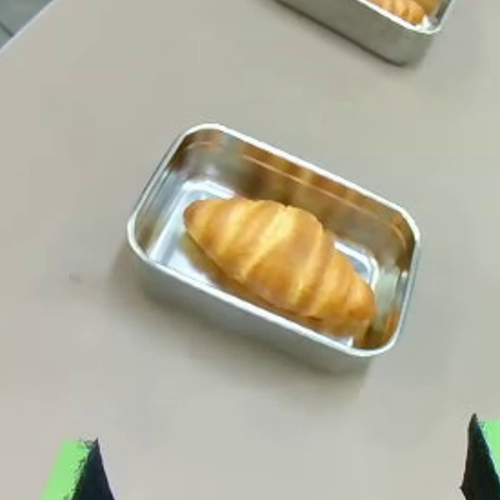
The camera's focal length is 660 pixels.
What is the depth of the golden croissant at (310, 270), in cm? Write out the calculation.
Real size ~ 14.9 cm
Endpoints: (191, 204), (375, 307)
Apparent size = sqrt((375 - 191)**2 + (307 - 204)**2) = 211 px
Depth = focal length * real size / apparent size = 660 * 14.9 / 211 = 46.6 cm
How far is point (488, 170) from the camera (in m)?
0.608
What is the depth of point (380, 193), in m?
0.550
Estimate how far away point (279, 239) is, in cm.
44.3
